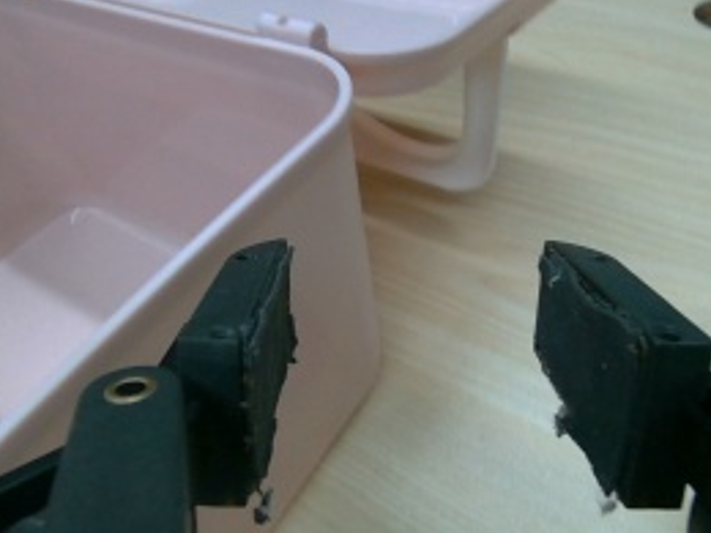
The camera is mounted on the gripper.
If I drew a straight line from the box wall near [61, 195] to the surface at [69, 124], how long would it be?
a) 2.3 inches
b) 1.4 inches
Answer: a)
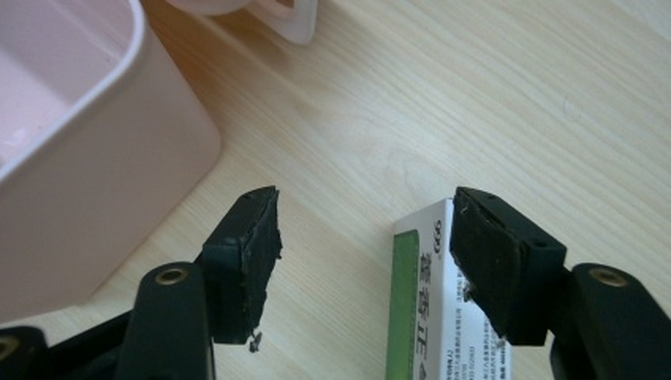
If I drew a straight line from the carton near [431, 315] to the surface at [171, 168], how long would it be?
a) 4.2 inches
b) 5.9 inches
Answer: b)
